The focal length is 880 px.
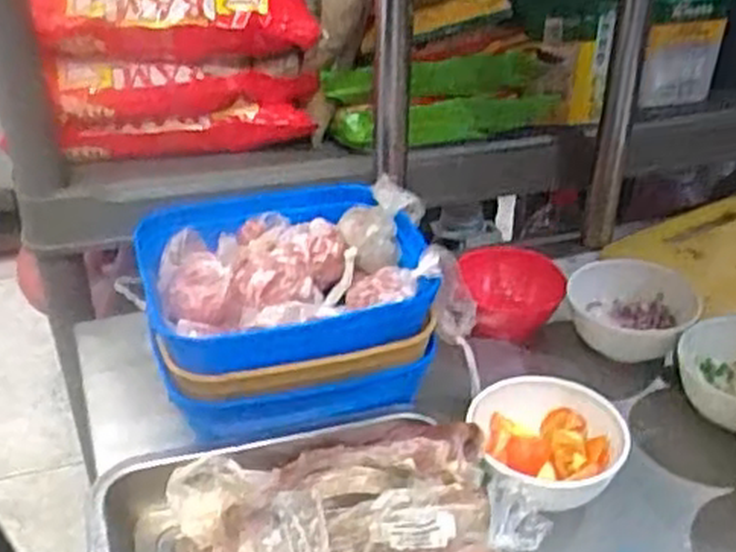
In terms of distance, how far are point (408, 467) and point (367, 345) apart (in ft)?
0.310

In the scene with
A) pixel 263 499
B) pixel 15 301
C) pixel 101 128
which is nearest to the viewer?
pixel 263 499

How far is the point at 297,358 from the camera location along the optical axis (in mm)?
590

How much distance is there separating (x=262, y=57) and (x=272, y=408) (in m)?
0.340

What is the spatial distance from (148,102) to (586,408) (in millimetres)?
457

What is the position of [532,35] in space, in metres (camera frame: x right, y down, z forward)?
(0.153, -0.224, 0.826)

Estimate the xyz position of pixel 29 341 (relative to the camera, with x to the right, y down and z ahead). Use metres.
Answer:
(-0.786, 0.152, 2.042)

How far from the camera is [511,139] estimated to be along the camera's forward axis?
2.823 feet

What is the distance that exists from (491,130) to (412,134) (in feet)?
0.261

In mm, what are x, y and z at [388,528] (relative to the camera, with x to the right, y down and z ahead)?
(12, 151, 528)

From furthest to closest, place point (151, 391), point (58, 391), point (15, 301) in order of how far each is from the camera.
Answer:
point (15, 301) > point (58, 391) > point (151, 391)

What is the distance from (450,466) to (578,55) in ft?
1.521

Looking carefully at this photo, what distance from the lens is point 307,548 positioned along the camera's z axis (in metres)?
0.527

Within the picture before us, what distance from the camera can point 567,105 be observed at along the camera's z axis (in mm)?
846

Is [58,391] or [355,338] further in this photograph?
[58,391]

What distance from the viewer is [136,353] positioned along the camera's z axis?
0.752 metres

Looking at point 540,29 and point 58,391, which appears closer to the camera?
point 540,29

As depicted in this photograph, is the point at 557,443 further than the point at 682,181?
No

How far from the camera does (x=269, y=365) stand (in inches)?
23.14

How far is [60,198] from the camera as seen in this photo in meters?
0.753

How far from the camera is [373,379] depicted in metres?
0.615

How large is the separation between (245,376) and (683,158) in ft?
1.906

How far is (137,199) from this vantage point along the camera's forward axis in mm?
771
